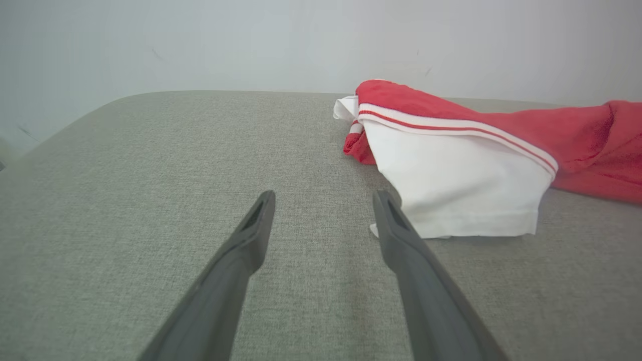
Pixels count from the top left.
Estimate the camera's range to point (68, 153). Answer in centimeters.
24.4 centimeters
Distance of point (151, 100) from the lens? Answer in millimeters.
357 millimeters
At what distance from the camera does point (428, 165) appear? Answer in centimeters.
17.0 centimeters
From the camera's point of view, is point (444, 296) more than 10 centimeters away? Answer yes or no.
No
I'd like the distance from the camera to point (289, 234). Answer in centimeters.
16.9 centimeters
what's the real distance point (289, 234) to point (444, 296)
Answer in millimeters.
119 millimeters
